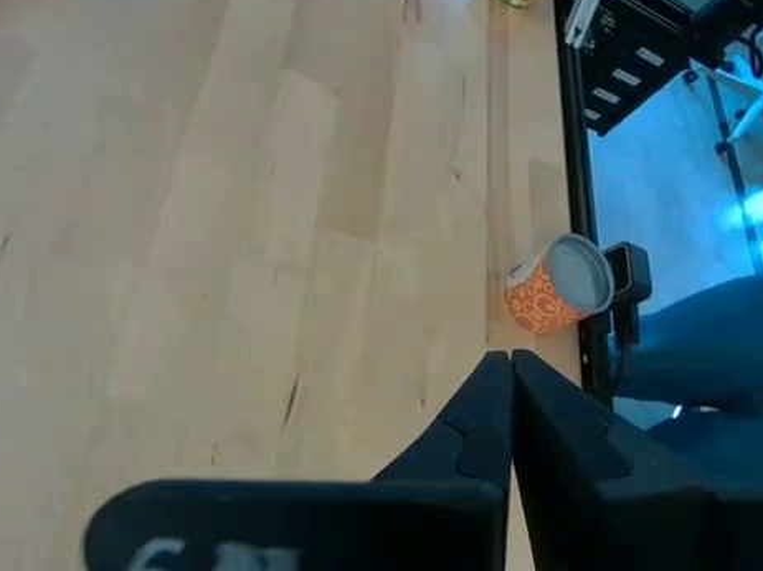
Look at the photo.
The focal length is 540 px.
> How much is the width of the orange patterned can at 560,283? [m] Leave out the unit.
0.059
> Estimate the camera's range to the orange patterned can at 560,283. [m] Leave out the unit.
0.401
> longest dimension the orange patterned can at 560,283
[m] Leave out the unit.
0.084
